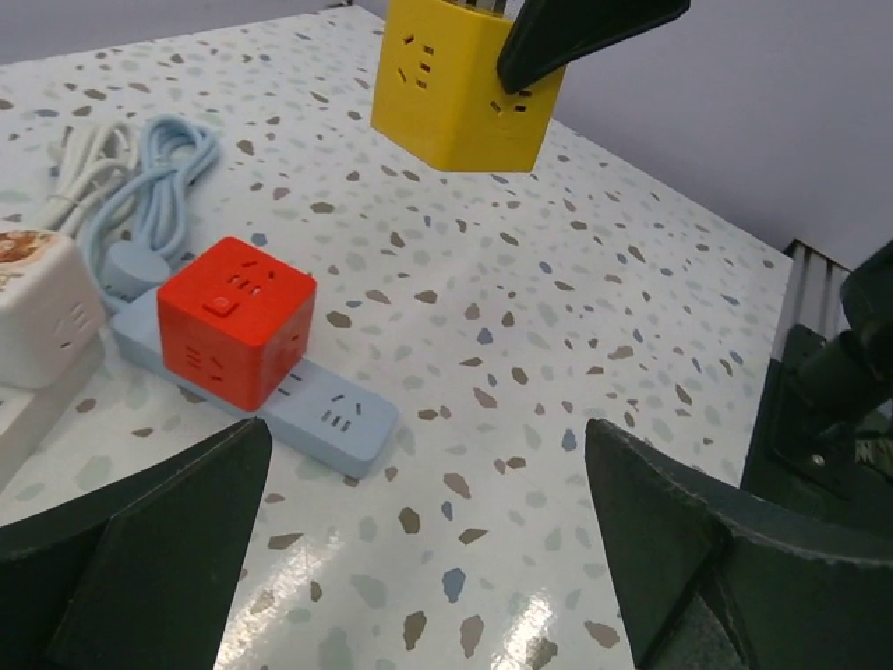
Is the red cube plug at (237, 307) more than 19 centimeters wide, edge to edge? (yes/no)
No
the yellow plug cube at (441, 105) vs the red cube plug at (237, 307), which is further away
The red cube plug
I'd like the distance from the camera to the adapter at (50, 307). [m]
0.251 meters
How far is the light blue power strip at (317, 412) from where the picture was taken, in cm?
31.2 centimeters
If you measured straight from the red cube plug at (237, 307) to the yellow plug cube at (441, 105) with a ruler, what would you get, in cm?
13.9 centimeters
